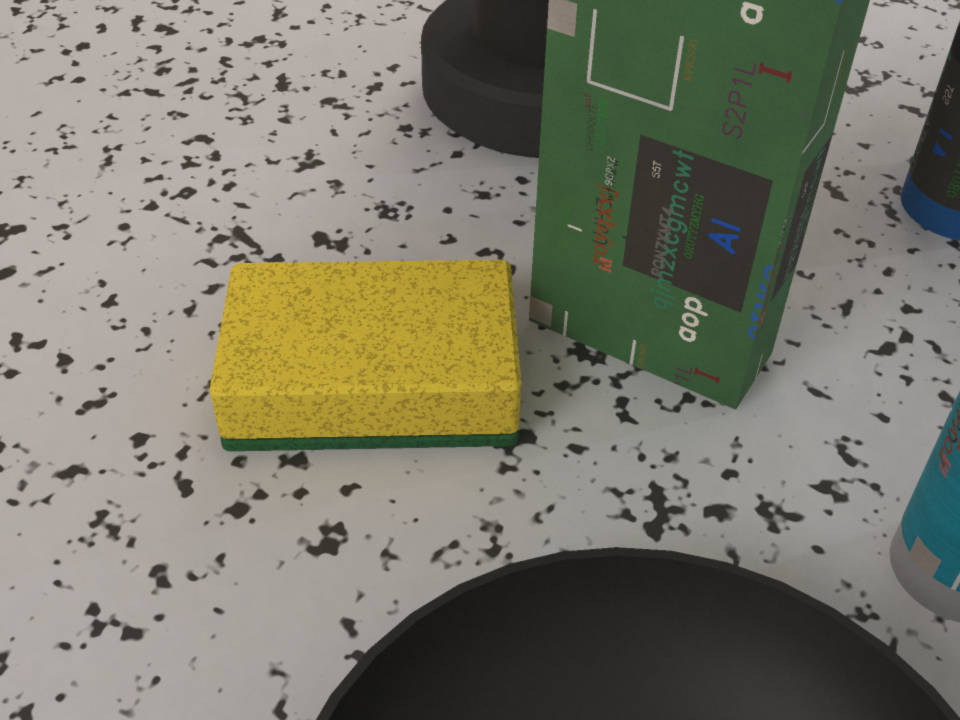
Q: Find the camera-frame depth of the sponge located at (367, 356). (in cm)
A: 40.4 cm
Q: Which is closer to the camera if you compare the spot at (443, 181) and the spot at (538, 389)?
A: the spot at (538, 389)
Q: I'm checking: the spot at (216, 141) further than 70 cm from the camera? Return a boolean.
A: false
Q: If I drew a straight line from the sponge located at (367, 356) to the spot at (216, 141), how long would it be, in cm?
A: 20.1 cm
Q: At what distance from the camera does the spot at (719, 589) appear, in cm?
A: 33.1 cm
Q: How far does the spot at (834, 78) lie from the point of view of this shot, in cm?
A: 34.7 cm
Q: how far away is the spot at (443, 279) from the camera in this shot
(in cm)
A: 43.4 cm
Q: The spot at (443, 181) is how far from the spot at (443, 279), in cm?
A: 11.2 cm
